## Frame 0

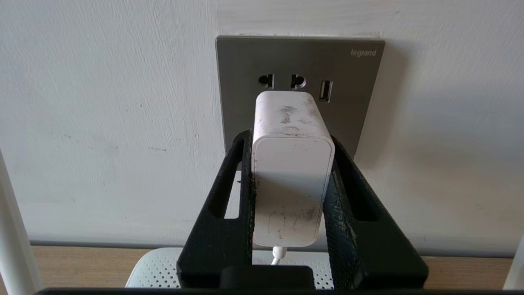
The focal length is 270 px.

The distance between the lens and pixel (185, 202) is 22.5 cm.
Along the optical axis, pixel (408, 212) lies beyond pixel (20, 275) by 9.3 cm.
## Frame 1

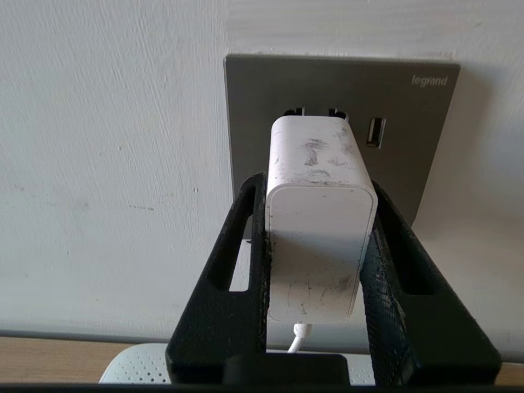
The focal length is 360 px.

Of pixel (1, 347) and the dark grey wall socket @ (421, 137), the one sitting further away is pixel (1, 347).
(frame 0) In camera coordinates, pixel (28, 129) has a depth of 18.5 cm.
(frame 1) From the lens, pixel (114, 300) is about 23.2 cm away.
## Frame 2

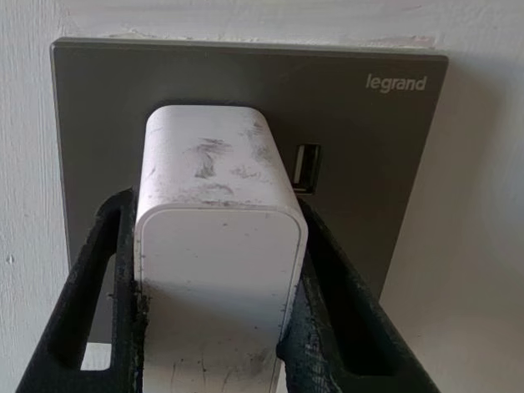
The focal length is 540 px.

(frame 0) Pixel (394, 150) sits 19.4 cm from the camera.
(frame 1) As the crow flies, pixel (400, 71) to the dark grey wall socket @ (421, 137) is 3.0 cm.
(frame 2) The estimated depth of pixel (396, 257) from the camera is 17.2 cm.
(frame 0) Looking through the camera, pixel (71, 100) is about 17.3 cm away.
